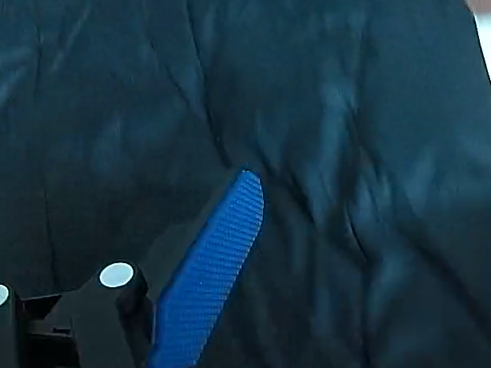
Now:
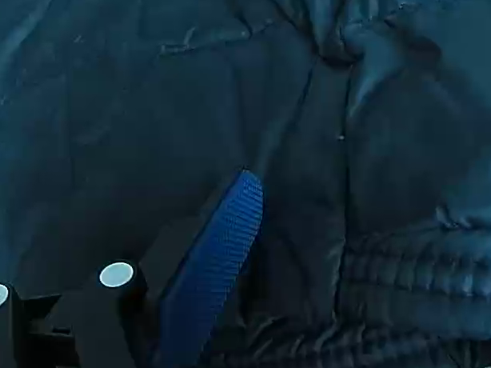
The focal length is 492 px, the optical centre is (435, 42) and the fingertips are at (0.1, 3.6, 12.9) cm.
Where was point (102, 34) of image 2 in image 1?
[79, 144]
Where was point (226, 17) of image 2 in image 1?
[214, 157]
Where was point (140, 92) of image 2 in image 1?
[124, 224]
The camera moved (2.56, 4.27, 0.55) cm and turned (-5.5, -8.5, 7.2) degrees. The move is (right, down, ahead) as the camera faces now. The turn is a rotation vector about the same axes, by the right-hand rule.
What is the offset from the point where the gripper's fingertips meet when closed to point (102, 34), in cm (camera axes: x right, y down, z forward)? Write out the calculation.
Match in image 1: (79, 144)
Lens distortion: too large to triangulate
Depth ≈ 15.7 cm
Right of the camera ≈ -12.8 cm
Down from the camera ≈ -0.3 cm
From the fingertips = (right, down, depth) - fingertips = (-12.8, -0.3, 15.7) - (0.1, 3.6, 12.9) = (-12.9, -3.9, 2.8) cm
If I closed now, would that point be between the fingertips? no
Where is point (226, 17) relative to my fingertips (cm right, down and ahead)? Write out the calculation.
Match in image 1: (214, 157)
Lens distortion: too large to triangulate
Depth ≈ 15.1 cm
Right of the camera ≈ -6.9 cm
Down from the camera ≈ -0.8 cm
From the fingertips = (right, down, depth) - fingertips = (-6.9, -0.8, 15.1) - (0.1, 3.6, 12.9) = (-7.0, -4.4, 2.2) cm
If I closed now, would that point be between the fingertips? no
